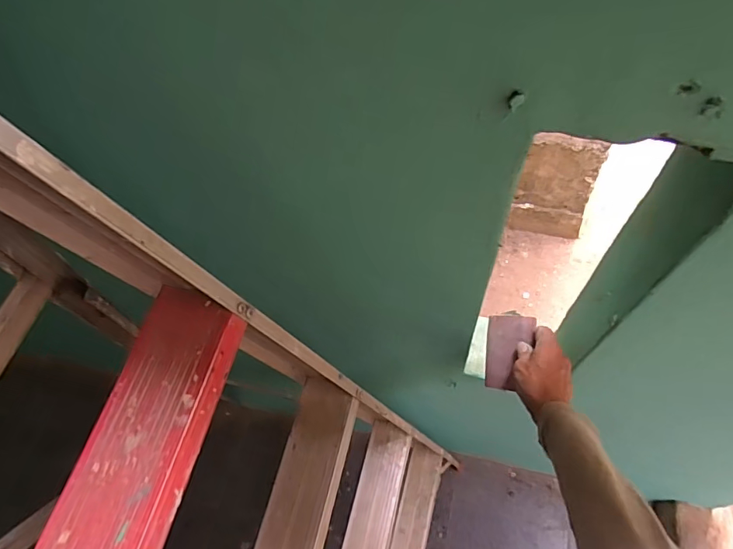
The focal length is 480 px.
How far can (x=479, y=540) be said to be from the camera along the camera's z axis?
1.217 m

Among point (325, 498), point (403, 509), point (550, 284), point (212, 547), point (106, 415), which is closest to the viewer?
point (106, 415)

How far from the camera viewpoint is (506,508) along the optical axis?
123.5 cm

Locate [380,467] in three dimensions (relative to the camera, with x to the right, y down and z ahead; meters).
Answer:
(0.027, 0.342, 0.845)

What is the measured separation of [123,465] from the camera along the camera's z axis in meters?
0.351

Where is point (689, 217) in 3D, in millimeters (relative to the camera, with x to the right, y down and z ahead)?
(248, -44, 354)

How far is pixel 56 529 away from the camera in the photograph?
1.097ft

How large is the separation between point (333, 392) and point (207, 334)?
0.274m

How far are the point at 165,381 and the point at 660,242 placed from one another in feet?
1.395

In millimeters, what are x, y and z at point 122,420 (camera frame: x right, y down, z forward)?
(-182, 110, 367)

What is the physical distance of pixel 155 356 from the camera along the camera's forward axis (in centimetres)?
38.7

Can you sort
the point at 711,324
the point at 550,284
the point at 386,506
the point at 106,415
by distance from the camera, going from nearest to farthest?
the point at 106,415
the point at 386,506
the point at 711,324
the point at 550,284

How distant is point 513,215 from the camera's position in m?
1.606

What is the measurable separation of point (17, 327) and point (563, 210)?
1.477 metres

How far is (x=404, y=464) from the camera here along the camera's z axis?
0.846 metres

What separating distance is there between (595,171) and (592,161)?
4.5 centimetres

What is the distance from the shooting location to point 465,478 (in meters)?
1.274

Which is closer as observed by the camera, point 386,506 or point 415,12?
point 415,12

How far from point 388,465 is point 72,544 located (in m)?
0.590

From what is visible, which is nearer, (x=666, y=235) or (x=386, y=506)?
(x=666, y=235)

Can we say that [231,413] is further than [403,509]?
Yes

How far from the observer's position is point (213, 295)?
37.8 cm

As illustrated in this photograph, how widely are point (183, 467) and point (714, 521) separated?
1319 millimetres
